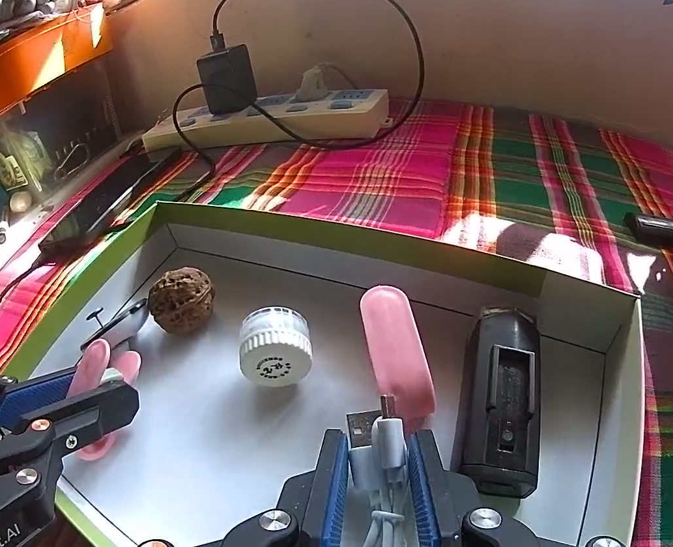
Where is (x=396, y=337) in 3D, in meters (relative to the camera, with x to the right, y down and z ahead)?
(0.020, 0.021, 0.130)

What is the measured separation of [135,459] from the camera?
134mm

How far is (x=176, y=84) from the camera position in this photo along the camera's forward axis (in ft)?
1.549

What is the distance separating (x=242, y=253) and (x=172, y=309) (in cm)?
5.4

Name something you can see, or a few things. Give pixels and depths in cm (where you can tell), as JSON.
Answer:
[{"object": "black holder", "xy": [501, 401], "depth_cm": 11.0}, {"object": "coiled white USB cable", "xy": [380, 492]}]

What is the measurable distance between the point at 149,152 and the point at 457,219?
329 millimetres

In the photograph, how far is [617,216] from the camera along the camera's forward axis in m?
0.217

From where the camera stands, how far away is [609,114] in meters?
0.330

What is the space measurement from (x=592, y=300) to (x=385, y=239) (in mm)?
84

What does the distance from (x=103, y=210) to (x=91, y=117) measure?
27.4cm

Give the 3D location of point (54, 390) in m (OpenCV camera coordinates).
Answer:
(-0.117, 0.041, 0.130)

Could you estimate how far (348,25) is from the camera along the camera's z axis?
37.4 centimetres

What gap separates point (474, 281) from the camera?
0.151m

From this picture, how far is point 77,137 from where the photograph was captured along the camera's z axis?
436 millimetres

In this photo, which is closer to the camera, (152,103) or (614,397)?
(614,397)

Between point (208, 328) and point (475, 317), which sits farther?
point (208, 328)

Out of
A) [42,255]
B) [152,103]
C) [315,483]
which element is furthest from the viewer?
[152,103]

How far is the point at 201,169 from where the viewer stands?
1.106 ft
